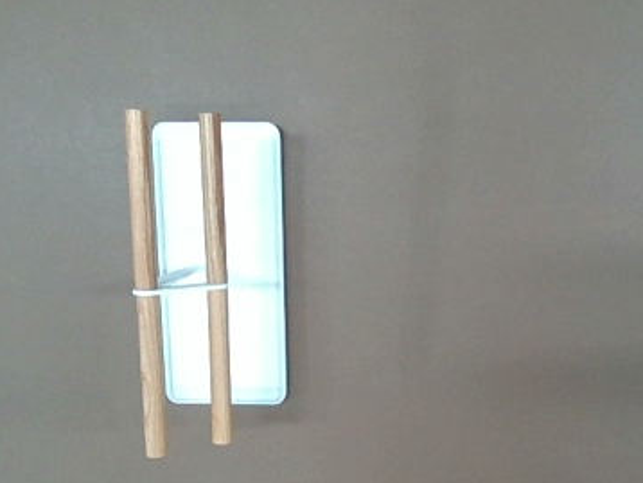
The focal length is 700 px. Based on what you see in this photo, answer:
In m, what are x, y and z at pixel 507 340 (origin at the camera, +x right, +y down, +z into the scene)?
(0.160, 0.085, 0.582)

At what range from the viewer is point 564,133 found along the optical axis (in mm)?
565

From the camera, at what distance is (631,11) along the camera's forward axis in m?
0.552

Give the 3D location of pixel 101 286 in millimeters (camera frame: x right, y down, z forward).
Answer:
(-188, 41, 627)

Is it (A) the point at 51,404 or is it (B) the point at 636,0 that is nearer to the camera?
(B) the point at 636,0

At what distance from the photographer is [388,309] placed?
59.4 cm

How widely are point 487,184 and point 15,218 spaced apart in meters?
0.403

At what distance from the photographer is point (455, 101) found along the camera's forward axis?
0.576 meters

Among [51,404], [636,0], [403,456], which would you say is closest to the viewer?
[636,0]

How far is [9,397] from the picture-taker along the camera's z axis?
2.119 ft

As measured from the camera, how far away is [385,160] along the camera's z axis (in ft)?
1.924

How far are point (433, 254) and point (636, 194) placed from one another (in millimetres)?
176

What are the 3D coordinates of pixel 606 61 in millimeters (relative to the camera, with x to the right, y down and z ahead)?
(230, -145, 557)

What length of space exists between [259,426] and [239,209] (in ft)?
0.630

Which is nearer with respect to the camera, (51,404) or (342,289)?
(342,289)

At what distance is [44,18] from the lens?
616 mm

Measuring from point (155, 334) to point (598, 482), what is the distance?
0.400 meters

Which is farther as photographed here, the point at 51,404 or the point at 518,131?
the point at 51,404

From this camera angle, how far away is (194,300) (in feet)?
1.987

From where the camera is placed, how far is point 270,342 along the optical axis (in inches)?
23.74

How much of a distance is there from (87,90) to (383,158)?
0.824ft

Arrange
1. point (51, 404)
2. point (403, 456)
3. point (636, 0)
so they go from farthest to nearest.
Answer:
point (51, 404), point (403, 456), point (636, 0)

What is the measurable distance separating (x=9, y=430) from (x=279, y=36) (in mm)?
421
